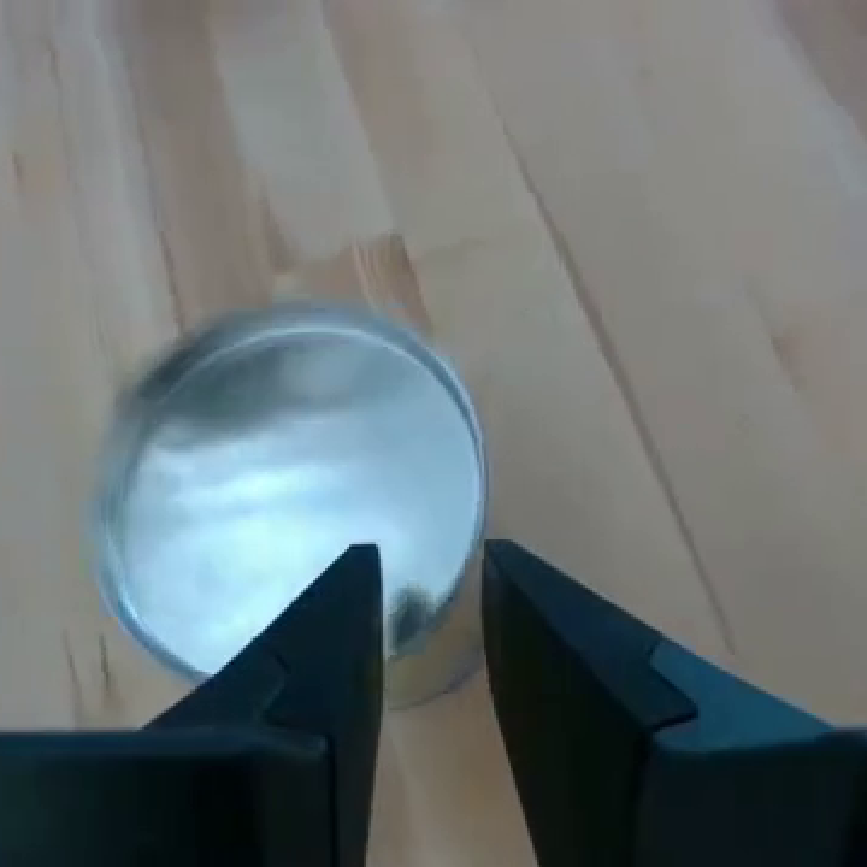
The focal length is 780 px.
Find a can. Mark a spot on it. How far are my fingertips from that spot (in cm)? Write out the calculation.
Where the fingertips would meet: at (429, 578), depth ≈ 11.0 cm
Can: at (292, 446), depth ≈ 13.0 cm
Forward = object depth − fingertip depth = 13.0 − 11.0 = 2.0 cm
Right of the fingertips ≈ -2.1 cm
Down from the fingertips ≈ -1.8 cm
Distance = √(forward² + right² + down²) = √(2.0² + (-2.1)² + (-1.8)²) = 3.4 cm
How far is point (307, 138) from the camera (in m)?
0.277
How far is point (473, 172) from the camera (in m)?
0.257
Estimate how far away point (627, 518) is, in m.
0.208
